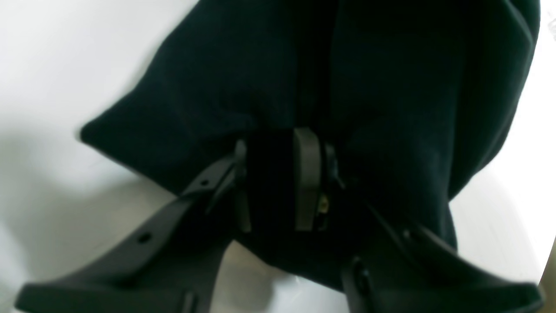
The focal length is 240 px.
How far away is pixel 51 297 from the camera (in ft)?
0.140

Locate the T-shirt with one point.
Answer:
[260, 65]
